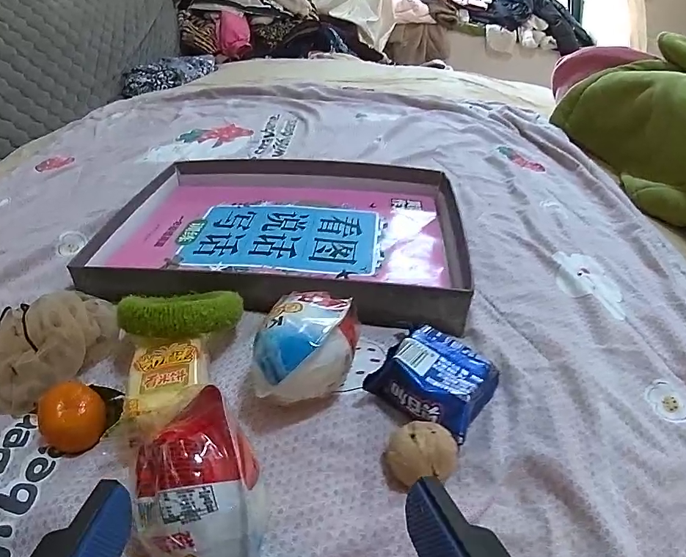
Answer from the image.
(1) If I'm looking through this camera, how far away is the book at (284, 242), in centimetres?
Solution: The book at (284, 242) sits about 38.4 cm away.
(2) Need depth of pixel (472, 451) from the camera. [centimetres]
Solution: I'd estimate 21.1 cm.
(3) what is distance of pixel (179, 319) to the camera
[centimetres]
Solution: The depth is 23.4 cm.
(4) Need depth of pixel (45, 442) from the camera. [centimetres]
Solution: It's 19.4 cm away.
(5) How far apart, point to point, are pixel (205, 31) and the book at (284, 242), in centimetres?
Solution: My estimate is 169.1 cm.
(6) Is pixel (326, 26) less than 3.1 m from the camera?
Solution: yes
